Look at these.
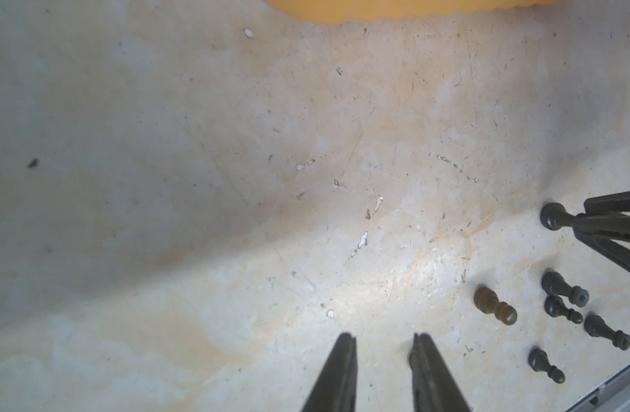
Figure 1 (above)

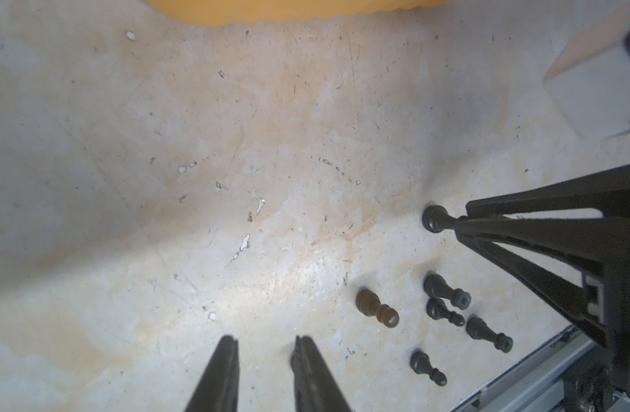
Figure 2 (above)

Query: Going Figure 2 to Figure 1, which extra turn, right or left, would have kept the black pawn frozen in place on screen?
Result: Right.
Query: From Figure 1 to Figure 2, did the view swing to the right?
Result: Yes.
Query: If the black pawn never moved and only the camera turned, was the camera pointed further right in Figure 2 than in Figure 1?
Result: Yes.
